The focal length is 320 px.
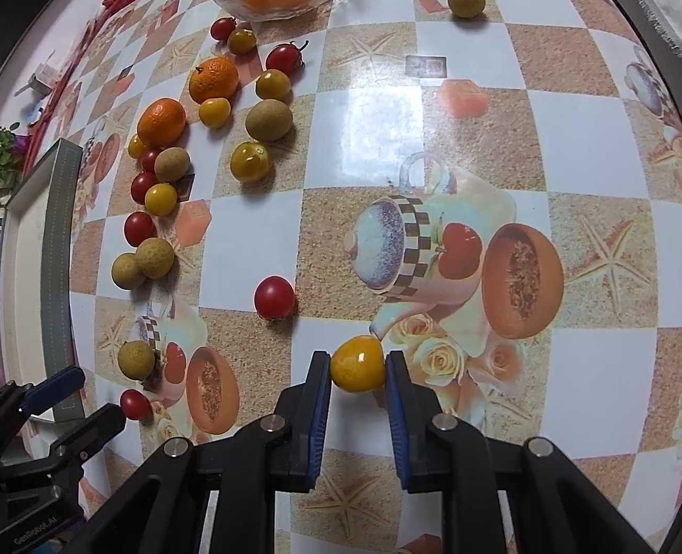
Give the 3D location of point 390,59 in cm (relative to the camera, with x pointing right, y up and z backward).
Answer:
(2.9, 13.5, -16.3)

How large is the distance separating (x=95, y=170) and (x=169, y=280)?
0.184 m

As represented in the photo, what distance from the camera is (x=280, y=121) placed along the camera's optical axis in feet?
0.519

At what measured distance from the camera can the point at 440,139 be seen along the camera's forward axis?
14.9 centimetres

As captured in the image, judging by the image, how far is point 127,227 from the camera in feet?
0.592

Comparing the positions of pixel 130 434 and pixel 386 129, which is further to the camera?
pixel 130 434

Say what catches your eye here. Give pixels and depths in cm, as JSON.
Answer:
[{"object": "small red tomato", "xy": [135, 403], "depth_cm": 16.9}, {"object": "yellow tomato", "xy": [358, 363], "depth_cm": 10.5}]

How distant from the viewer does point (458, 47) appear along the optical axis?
15.2 cm

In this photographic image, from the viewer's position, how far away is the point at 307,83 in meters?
0.176

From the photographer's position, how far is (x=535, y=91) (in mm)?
134

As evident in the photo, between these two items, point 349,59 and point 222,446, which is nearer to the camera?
point 222,446

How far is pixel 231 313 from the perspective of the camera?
0.169m

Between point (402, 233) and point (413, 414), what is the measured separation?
92 mm

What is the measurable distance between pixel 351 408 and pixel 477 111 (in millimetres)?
167

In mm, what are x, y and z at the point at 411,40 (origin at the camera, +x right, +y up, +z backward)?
(43, 153, -161)

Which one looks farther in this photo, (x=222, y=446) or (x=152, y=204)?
(x=152, y=204)

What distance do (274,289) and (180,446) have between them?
0.303ft

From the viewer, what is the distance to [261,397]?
0.158m
